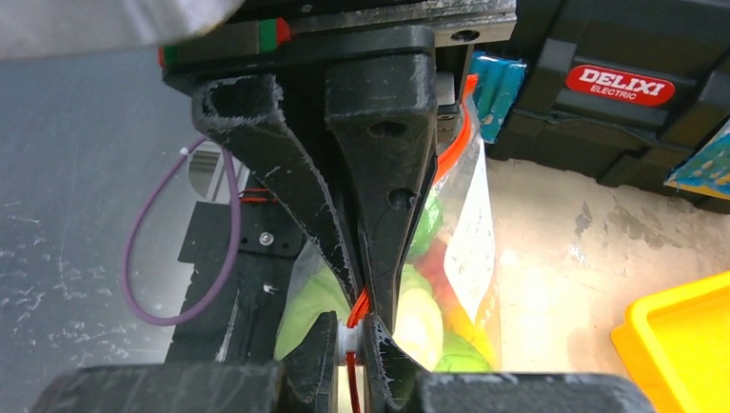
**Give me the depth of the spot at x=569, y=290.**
about 39.2cm

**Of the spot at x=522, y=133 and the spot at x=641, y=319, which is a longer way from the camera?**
the spot at x=522, y=133

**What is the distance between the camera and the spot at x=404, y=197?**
about 11.8cm

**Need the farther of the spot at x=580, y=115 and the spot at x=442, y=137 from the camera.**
the spot at x=580, y=115

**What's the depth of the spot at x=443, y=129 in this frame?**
about 15.3cm

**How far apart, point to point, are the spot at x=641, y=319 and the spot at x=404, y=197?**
about 30.0cm

